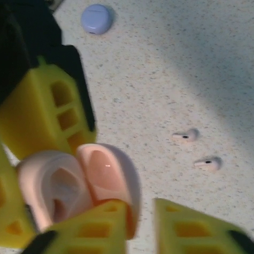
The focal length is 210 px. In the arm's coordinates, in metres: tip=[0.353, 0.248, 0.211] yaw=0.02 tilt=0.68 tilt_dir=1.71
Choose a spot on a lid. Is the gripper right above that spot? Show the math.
Lid: pixel (110, 182)
Spot straight below the gripper: (140, 208)
Gap right in the picture ≈ -0.010 m
Gap up in the picture ≈ 0.012 m
Picture right, in the arm's axes = (cos(yaw), sin(yaw)) = (cos(0.02), sin(0.02)) = (1.000, 0.020)
Picture up, in the arm's axes = (-sin(yaw), cos(yaw)) = (-0.020, 1.000)
Move = gap right × picture right + gap up × picture up = -0.010 × (1.000, 0.020) + 0.012 × (-0.020, 1.000) = (-0.010, 0.012) m
Goal = tip + move = (0.353, 0.248) + (-0.010, 0.012) = (0.343, 0.260) m
Distance to move = √((-0.010)² + 0.012²) = 0.016 m
Lined up (within 0.02 m)? 0.016 < 0.02, so yes
